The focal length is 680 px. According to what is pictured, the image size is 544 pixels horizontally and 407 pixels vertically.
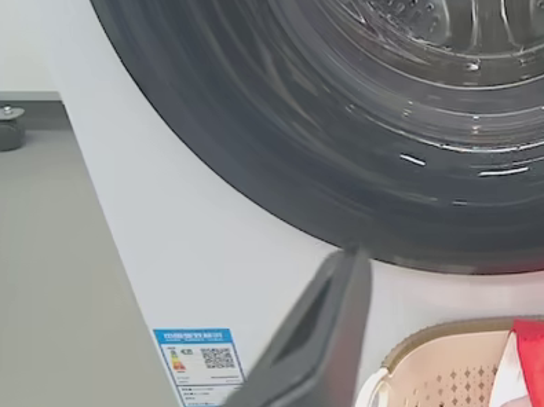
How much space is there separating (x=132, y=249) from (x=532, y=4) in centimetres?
35.1

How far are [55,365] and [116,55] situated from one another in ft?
1.367

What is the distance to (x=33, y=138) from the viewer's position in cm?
126.0

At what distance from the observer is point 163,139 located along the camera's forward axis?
51.3 cm

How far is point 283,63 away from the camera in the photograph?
1.521ft

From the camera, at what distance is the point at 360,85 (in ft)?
1.570

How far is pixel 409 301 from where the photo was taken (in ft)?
1.776

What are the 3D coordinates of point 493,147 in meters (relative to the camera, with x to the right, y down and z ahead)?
(0.149, -0.038, 0.449)

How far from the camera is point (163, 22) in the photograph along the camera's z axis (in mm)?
438

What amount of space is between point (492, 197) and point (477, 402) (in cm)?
20.6

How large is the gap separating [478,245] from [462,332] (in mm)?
104

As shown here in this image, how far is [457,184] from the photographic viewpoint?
1.459ft

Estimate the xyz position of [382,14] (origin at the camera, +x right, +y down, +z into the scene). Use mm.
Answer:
(74, -132, 469)

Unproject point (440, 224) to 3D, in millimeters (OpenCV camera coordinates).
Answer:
(112, 15, 454)

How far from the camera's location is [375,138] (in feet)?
1.522

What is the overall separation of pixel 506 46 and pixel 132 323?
1.756ft

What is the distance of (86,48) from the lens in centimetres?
48.7

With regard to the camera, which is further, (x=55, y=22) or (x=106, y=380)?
(x=106, y=380)

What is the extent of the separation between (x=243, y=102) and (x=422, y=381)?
259 mm
